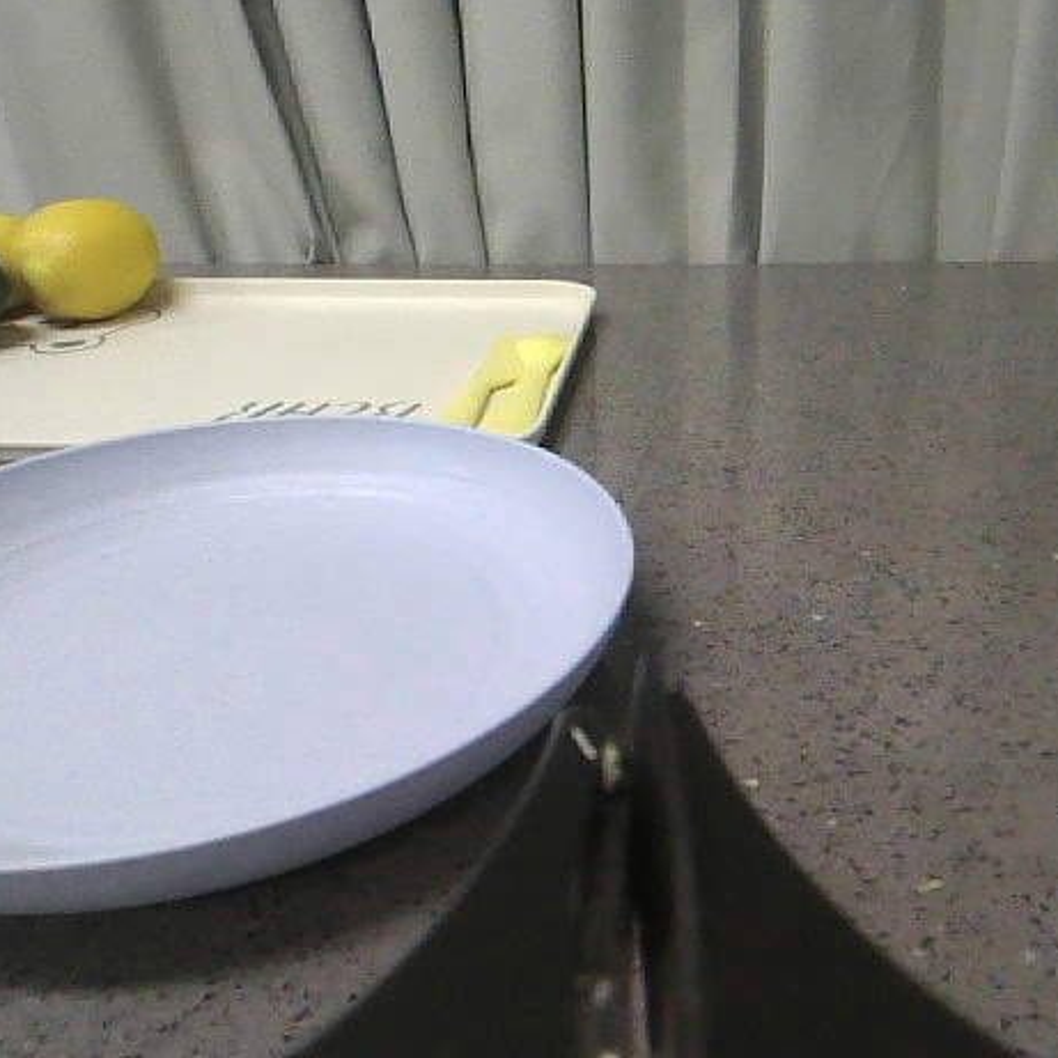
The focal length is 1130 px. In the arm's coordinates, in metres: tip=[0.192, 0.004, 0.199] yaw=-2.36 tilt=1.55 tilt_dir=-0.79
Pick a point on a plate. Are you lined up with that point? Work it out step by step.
Plate: pixel (228, 648)
Where the gripper would land if lowered vertically: below the picture
Offset right in the picture ~ -0.117 m
Offset up in the picture ~ 0.179 m
Picture right, in the arm's axes = (cos(yaw), sin(yaw)) = (cos(-2.36), sin(-2.36)) = (-0.710, -0.704)
Picture up, in the arm's axes = (-sin(yaw), cos(yaw)) = (0.704, -0.710)
Move = offset right * picture right + offset up * picture up = -0.117 * (-0.710, -0.704) + 0.179 * (0.704, -0.710) = (0.209, -0.045) m
Goal = tip + move = (0.192, 0.004) + (0.209, -0.045) = (0.401, -0.041) m
Distance to move = sqrt(0.209**2 + (-0.045)**2) = 0.214 m
Lined up (within 0.02 m)? 0.214 >= 0.02, so no
